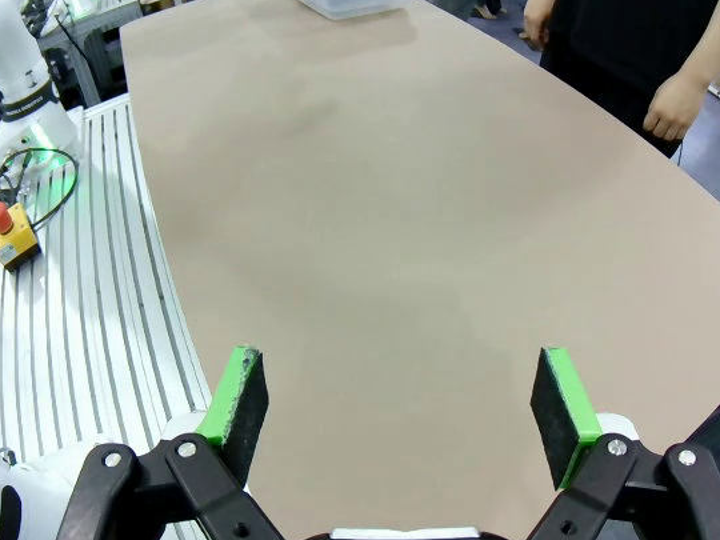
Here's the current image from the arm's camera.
Query: What's the distance to the point at (x=276, y=30) from the camera position in centimeters?
Result: 79.8
Query: Farther one, the point at (x=503, y=383) or the emergency-stop button at (x=12, y=230)?
Result: emergency-stop button at (x=12, y=230)
Query: How far is the emergency-stop button at (x=12, y=230) to the point at (x=196, y=275) in centimeters?
Result: 44.5
Query: Tell me the distance from the camera to the point at (x=66, y=400). (Unit: centimeters)
Result: 50.3
